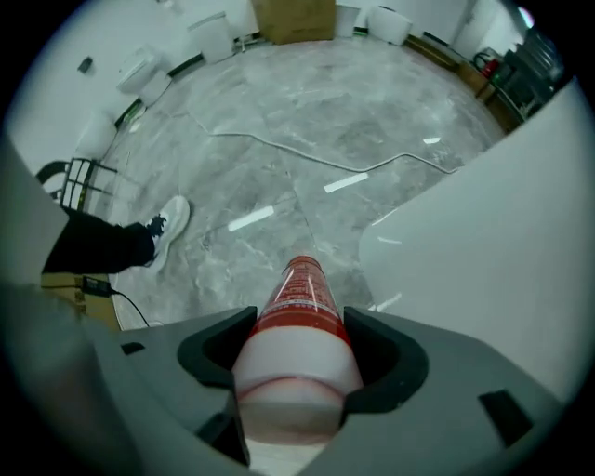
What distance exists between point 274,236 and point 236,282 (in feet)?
0.55

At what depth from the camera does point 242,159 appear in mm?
415

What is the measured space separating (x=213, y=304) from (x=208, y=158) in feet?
1.67

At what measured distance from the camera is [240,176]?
0.41 metres

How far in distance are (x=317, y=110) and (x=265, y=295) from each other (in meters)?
0.67

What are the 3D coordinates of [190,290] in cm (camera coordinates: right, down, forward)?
(-35.1, 16.5, 36.9)

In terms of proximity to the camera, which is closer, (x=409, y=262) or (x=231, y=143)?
(x=409, y=262)

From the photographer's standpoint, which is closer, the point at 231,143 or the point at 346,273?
the point at 346,273

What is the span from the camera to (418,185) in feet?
1.20

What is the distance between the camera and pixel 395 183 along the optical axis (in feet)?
1.22

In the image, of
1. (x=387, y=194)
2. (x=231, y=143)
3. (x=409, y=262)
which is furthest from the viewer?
(x=231, y=143)

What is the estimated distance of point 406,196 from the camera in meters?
0.36

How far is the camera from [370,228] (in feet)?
1.17

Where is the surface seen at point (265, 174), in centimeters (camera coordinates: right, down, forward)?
(-10.4, -19.9, 40.1)

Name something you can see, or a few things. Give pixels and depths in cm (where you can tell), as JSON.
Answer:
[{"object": "bottle", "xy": [299, 290]}, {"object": "floor", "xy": [307, 140], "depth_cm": 40.8}, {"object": "bathtub", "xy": [502, 241]}]

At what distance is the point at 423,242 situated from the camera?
33.5 centimetres

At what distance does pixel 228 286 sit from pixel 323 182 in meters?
0.41

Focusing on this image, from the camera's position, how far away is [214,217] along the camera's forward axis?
39.4 centimetres
